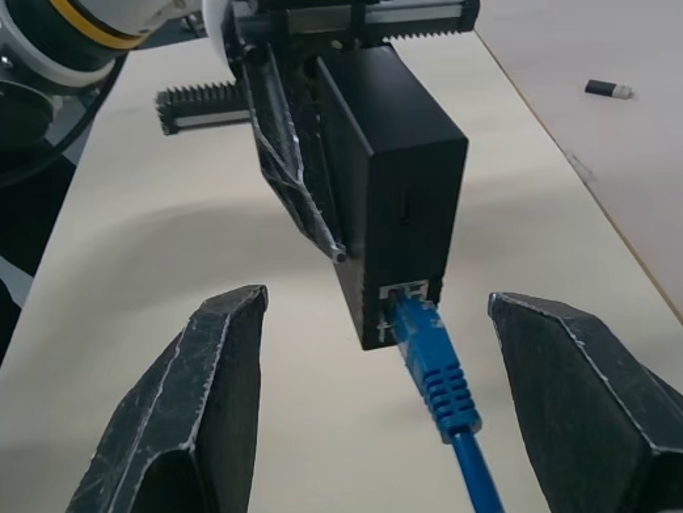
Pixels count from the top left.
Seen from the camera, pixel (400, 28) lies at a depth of 149 millimetres.
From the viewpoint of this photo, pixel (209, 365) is 68 millimetres away.
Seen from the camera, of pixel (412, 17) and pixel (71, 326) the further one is pixel (71, 326).
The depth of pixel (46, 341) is 307 millimetres.
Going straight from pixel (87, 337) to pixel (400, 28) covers 257 millimetres.
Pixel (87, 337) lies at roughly 306 millimetres from the camera.
